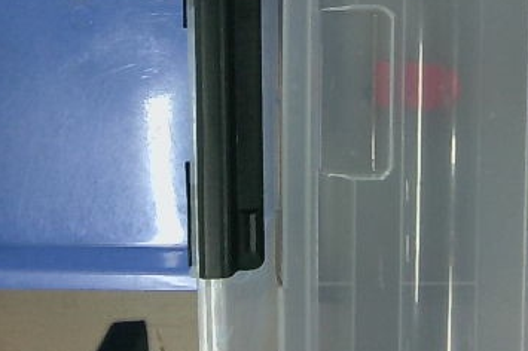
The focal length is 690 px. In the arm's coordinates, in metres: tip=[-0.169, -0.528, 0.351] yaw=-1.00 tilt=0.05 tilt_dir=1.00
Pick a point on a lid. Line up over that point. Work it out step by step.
Lid: pixel (36, 39)
Going straight down, the gripper lands at: (337, 126)
Error right in the picture ≈ -0.222 m
Error up in the picture ≈ 0.067 m
Picture right, in the arm's axes = (cos(yaw), sin(yaw)) = (cos(-1.00), sin(-1.00)) = (0.540, -0.841)
Picture up, in the arm's axes = (-sin(yaw), cos(yaw)) = (0.841, 0.540)
Move = error right × picture right + error up × picture up = -0.222 × (0.540, -0.841) + 0.067 × (0.841, 0.540) = (-0.064, 0.223) m
Target = tip + move = (-0.169, -0.528) + (-0.064, 0.223) = (-0.233, -0.305) m
Length of the move = √((-0.064)² + 0.223²) = 0.232 m
Lined up before the move (within 0.02 m)? 0.232 ≥ 0.02, so no
